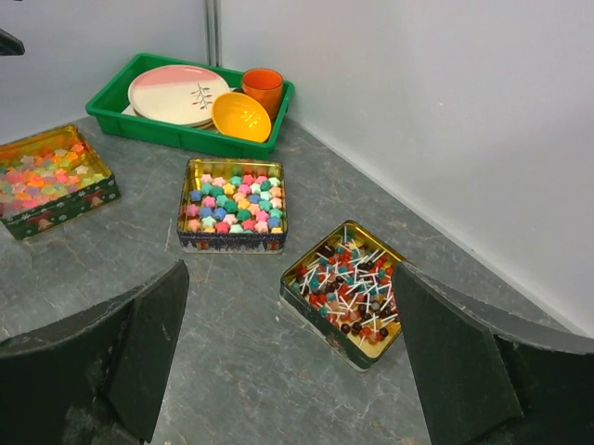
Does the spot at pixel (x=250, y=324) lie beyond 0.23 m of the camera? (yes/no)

Yes.

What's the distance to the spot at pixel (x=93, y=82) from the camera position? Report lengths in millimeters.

803 mm.

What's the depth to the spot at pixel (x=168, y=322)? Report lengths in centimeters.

12.8 cm.

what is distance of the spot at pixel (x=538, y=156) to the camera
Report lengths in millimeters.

526 mm.

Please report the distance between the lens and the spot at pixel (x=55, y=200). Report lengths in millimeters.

549 mm.

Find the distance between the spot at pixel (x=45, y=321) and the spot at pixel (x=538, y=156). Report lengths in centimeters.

73.3 cm.

